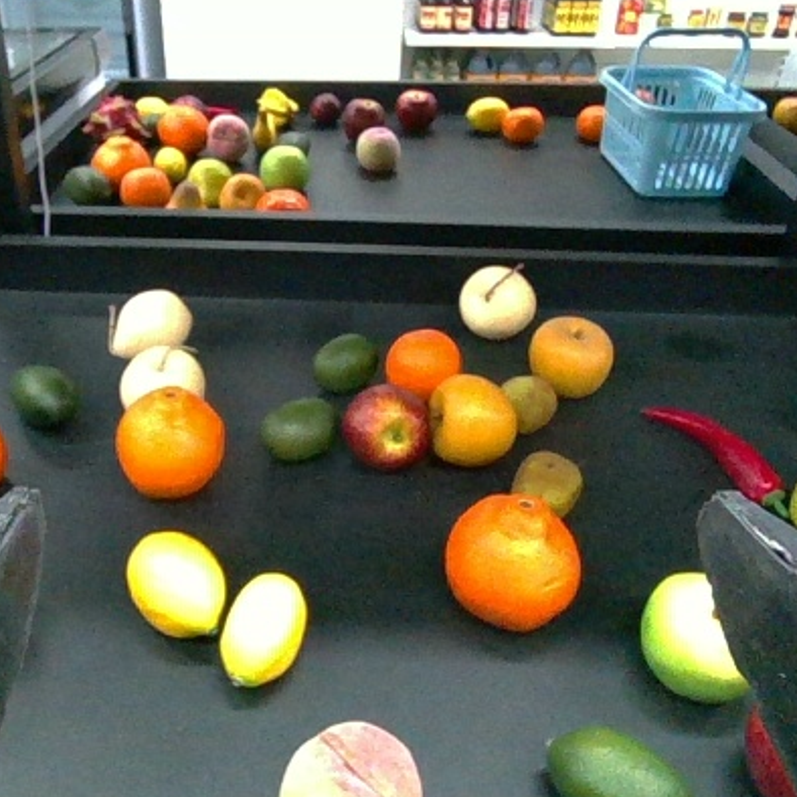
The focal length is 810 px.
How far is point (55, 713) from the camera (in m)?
0.563
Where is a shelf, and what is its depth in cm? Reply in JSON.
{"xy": [441, 715], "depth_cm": 56.1}
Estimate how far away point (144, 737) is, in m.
0.548
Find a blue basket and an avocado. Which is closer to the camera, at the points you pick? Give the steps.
Blue basket: pixel (684, 126), depth ≈ 145.2 cm
Avocado: pixel (620, 773), depth ≈ 47.6 cm
Comparison: 47.6 < 145.2
Answer: avocado
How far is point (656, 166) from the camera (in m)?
1.492
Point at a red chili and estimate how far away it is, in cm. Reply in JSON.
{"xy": [715, 446], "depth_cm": 79.4}
